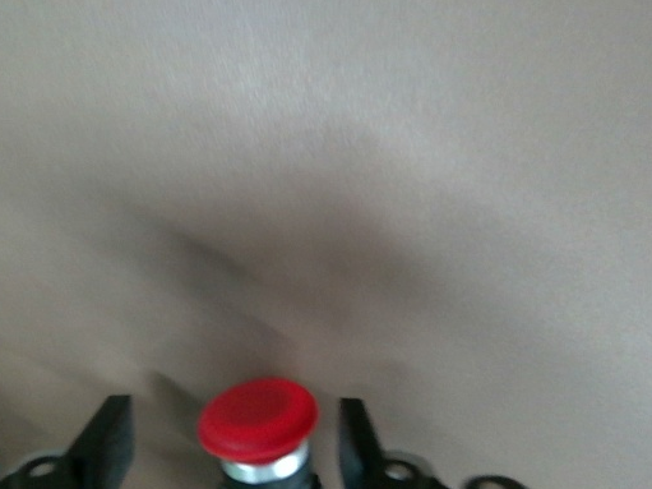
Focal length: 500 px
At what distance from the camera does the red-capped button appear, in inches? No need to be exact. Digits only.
6

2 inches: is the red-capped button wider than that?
no

